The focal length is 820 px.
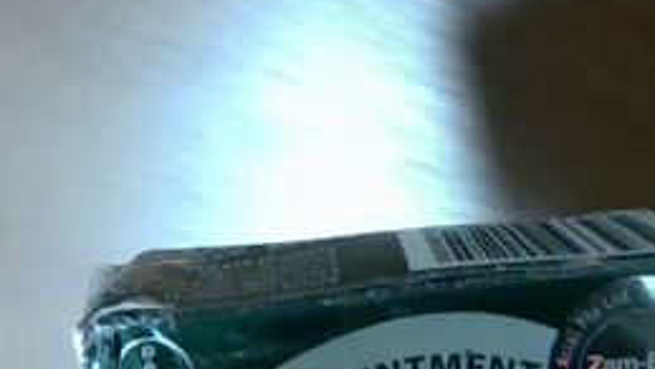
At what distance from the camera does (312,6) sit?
0.126 meters

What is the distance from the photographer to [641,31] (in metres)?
0.108

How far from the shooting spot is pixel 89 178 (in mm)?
158

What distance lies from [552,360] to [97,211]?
11.6cm

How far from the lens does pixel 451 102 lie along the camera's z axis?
0.403 feet

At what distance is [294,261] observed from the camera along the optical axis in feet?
0.240

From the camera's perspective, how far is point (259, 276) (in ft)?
0.229

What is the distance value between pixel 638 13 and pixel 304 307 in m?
0.069

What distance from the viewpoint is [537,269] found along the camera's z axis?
2.50 inches

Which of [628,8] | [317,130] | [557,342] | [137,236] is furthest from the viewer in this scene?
[137,236]

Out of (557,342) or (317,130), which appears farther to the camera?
(317,130)

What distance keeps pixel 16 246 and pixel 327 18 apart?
89 mm

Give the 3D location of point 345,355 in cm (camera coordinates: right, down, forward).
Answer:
(0.2, 1.3, 6.3)

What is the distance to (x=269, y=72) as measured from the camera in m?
0.133

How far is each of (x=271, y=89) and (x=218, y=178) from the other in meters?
0.021

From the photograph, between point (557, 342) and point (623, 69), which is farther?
point (623, 69)

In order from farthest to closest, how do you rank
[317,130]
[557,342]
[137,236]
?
[137,236] → [317,130] → [557,342]

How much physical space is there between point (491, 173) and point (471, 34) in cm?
2.2

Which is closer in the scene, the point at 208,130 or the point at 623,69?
the point at 623,69

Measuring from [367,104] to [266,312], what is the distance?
70 millimetres

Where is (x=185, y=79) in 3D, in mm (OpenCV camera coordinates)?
(-23, -17, 140)

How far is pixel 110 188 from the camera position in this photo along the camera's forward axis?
15.7 centimetres

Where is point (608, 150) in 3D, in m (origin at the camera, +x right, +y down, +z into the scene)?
(0.041, -0.005, 0.116)
